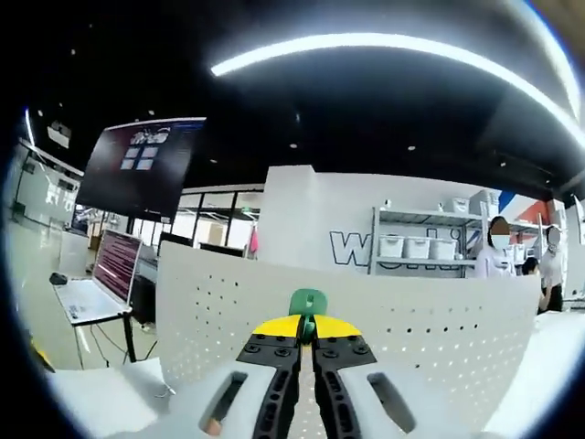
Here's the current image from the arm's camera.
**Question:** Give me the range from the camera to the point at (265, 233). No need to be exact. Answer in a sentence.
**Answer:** Relative to the camera, the point at (265, 233) sits at a depth of 282 cm.

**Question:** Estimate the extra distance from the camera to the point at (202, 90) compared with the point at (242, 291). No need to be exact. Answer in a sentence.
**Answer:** Seen from the camera, the point at (202, 90) lies further off than the point at (242, 291) by about 143 cm.

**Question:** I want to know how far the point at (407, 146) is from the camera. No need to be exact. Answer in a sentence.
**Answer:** Relative to the camera, the point at (407, 146) sits at a depth of 216 cm.

